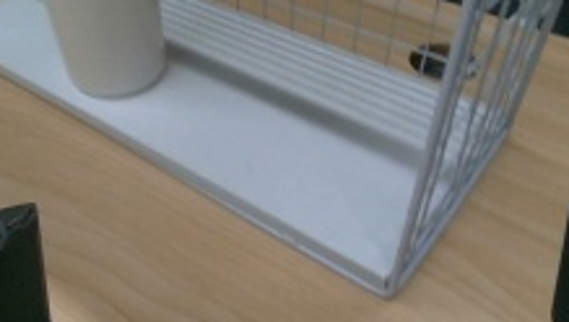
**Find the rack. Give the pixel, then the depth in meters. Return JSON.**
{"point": [245, 115], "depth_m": 0.342}

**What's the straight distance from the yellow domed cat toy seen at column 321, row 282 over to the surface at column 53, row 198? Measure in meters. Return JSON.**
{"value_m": null}

